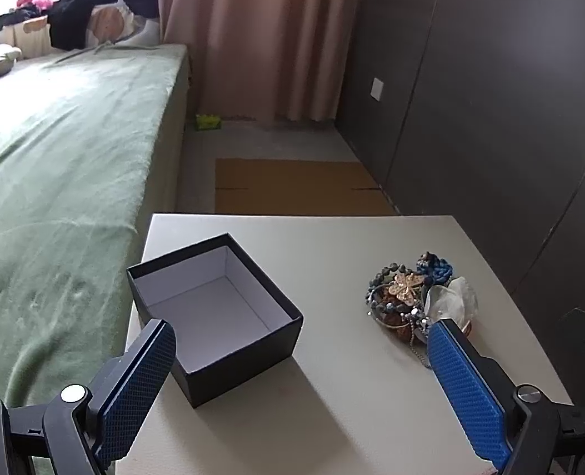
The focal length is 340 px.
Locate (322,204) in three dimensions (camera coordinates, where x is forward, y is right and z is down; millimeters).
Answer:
(1258, 111, -123)

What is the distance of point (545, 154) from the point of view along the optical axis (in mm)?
600

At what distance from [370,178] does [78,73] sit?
1.25m

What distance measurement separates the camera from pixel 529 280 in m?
0.67

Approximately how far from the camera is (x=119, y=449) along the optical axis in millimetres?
64

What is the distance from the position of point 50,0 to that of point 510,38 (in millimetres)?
2132

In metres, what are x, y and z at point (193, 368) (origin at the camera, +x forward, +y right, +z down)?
(0.264, -0.083, 0.110)

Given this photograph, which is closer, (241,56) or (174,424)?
(174,424)

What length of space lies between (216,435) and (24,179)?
0.50 m

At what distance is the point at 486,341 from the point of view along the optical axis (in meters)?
0.32

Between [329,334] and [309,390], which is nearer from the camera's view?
[309,390]

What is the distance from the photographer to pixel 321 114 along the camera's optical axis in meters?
1.73

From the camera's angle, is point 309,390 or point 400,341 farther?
point 400,341

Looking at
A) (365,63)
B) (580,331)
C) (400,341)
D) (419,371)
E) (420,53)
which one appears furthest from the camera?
(365,63)

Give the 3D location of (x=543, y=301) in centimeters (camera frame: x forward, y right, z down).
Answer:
(62.0, 57.1, 15.3)

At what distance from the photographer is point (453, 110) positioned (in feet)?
2.95

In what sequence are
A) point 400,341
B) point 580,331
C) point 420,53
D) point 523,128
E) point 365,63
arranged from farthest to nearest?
1. point 365,63
2. point 420,53
3. point 523,128
4. point 400,341
5. point 580,331

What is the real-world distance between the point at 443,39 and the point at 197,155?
108.4 cm

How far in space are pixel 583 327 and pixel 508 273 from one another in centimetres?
72.6

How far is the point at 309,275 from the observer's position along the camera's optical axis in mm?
372

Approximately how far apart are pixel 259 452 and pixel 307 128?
5.720 feet

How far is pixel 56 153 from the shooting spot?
0.50 meters

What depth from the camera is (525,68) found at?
60.8 cm
